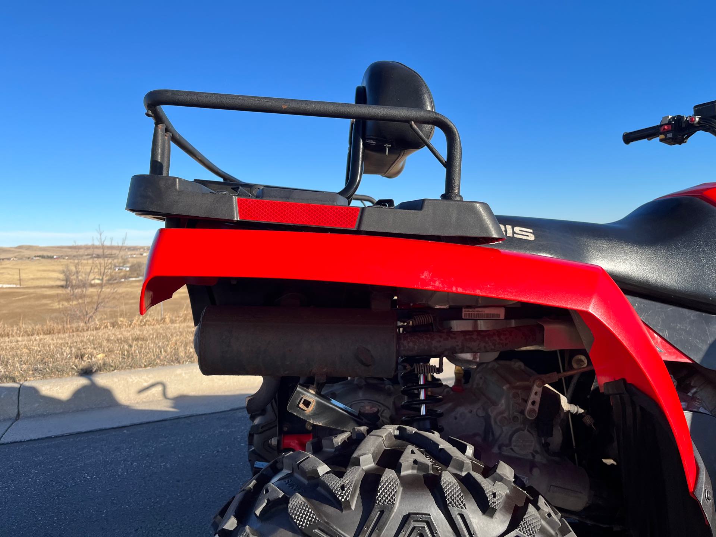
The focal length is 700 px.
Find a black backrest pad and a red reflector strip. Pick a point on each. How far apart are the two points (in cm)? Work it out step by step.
Black backrest pad: at (391, 133), depth ≈ 137.6 cm
Red reflector strip: at (298, 213), depth ≈ 102.0 cm
Gap across the image ≈ 24.1 cm
Depth gap = 137.6 − 102.0 = 35.6 cm
Distance = √(gap across the image² + depth gap²) = √(24.1² + 35.6²) = 43.0 cm
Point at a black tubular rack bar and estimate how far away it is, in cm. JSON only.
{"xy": [286, 109], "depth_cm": 106.0}
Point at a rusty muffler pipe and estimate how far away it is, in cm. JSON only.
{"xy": [470, 340], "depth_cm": 132.2}
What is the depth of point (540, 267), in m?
1.067
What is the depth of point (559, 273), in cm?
107.0
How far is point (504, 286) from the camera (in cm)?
104.4
